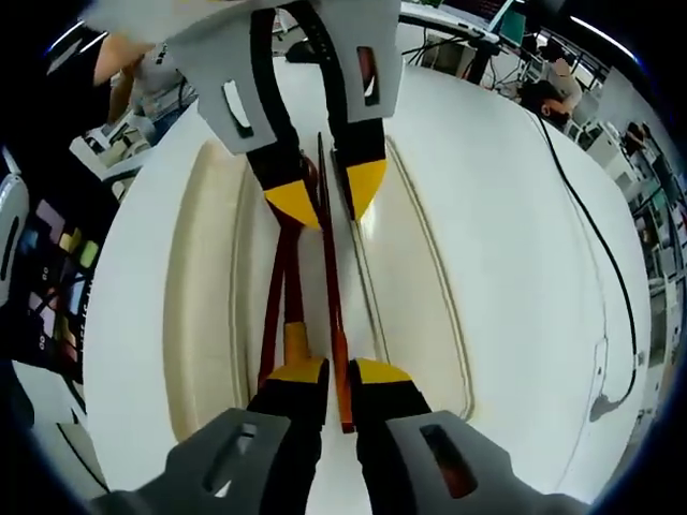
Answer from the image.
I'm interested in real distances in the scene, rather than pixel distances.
1. Point (304, 236) and point (179, 248): distance? No need to be exact. Say it as you would aloud.
ten centimetres
2. Which is further off, point (303, 165) or point (330, 248)?
point (330, 248)
3. Between point (317, 185) and point (392, 356), which is nearer the lens?
point (392, 356)
